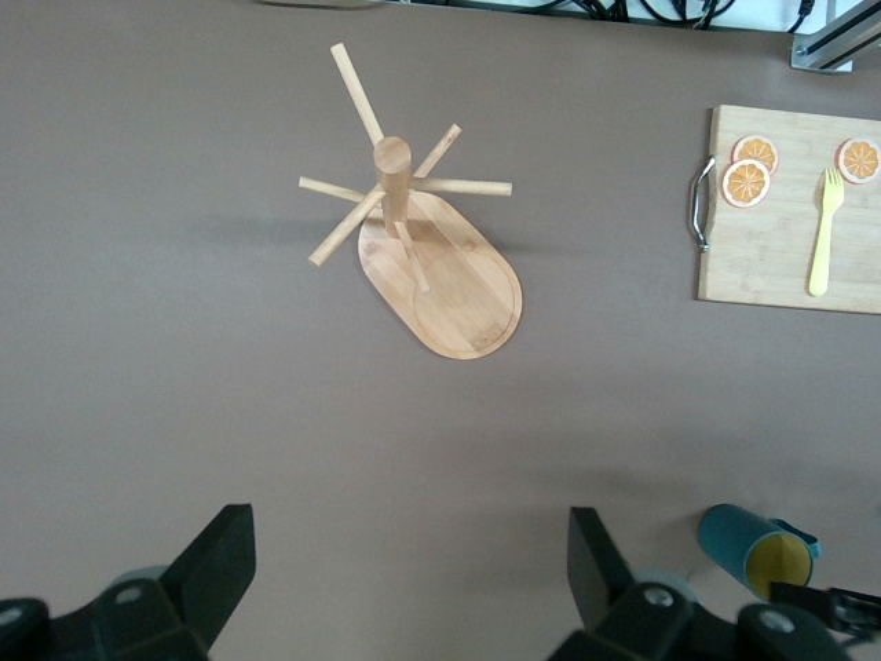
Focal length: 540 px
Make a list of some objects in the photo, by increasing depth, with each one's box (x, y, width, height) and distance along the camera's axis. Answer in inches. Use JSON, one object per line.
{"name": "blue mug", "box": [698, 504, 122, 95], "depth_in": 23.2}
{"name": "wooden mug rack", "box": [299, 44, 223, 315], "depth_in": 24.7}
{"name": "orange slice", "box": [721, 158, 50, 50], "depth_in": 25.3}
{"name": "orange slice", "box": [731, 135, 48, 39], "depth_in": 25.4}
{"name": "wooden cutting board", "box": [698, 106, 183, 208], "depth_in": 25.7}
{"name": "yellow fork", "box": [808, 168, 36, 128], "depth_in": 25.7}

